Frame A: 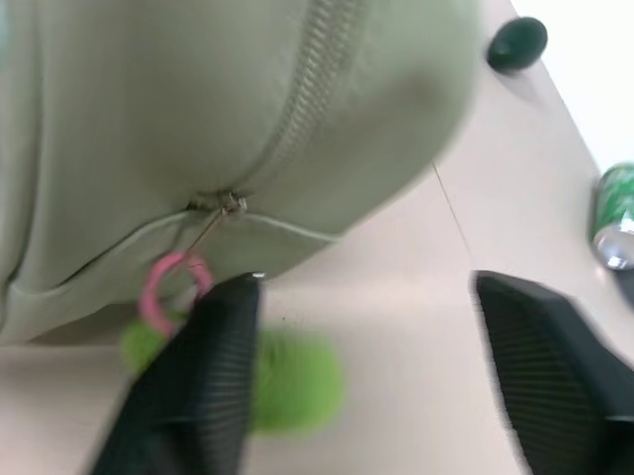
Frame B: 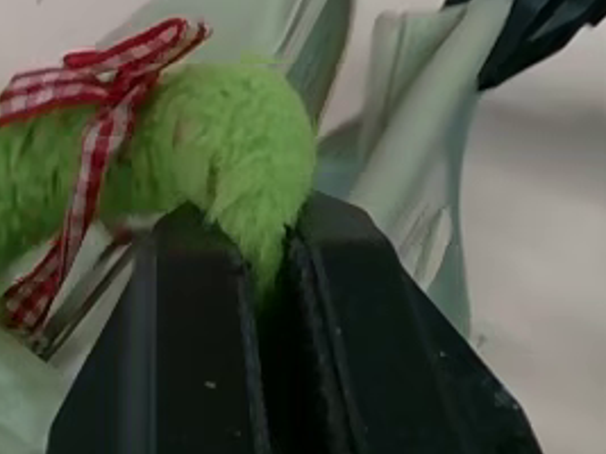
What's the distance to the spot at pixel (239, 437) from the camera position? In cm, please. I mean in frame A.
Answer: 7.7 cm.
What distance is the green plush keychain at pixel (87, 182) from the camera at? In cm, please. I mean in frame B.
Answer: 10.3 cm.
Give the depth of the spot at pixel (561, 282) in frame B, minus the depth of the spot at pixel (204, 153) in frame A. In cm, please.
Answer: 27.4 cm.
